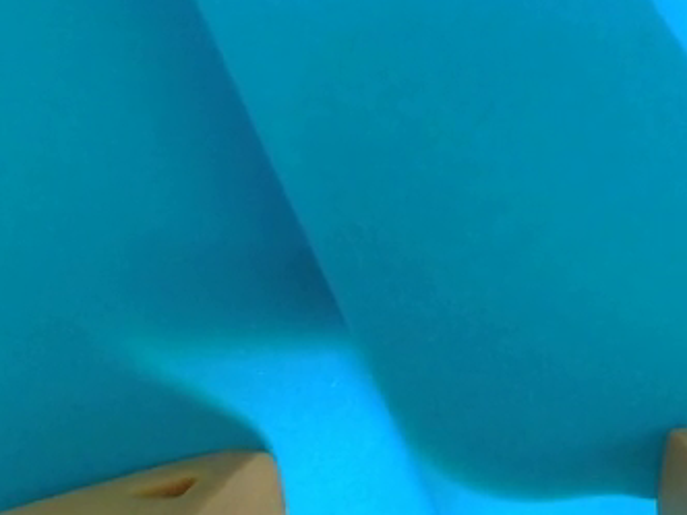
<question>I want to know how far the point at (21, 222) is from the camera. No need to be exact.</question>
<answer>8 centimeters</answer>
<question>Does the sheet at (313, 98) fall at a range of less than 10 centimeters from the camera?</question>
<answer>Yes</answer>
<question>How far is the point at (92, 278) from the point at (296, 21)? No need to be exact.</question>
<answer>3 centimeters</answer>
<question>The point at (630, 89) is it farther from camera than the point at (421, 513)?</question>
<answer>No</answer>
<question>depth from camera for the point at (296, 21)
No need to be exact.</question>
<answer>7 centimeters</answer>
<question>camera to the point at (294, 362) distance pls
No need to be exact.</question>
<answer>9 centimeters</answer>
